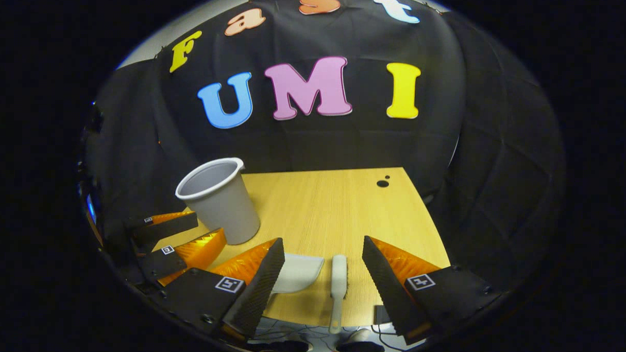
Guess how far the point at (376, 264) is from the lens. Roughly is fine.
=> 0.10 meters
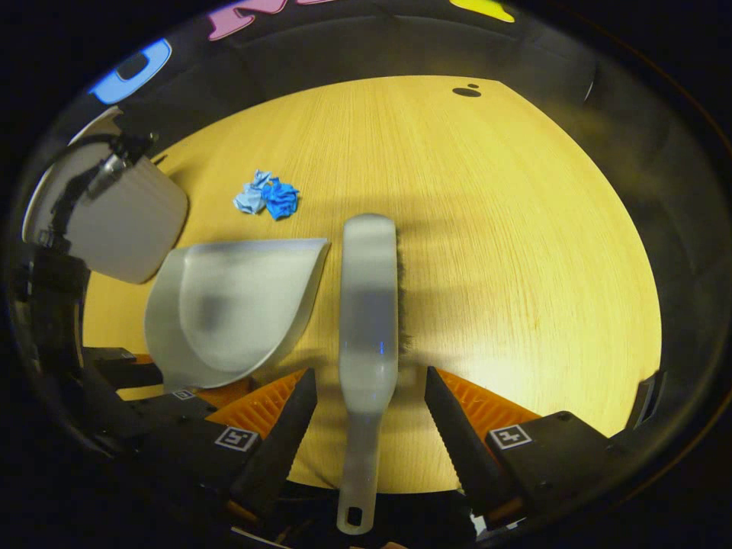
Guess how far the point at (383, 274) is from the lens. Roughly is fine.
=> 0.15 meters
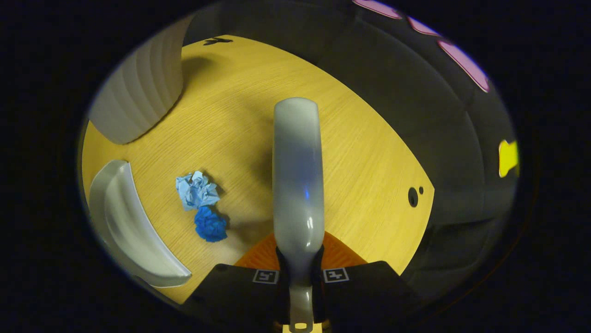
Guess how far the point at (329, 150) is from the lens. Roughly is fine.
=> 0.21 meters
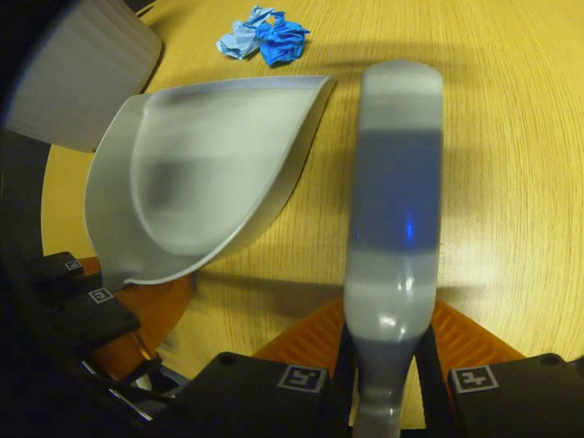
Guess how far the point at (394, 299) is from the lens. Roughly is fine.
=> 0.09 meters
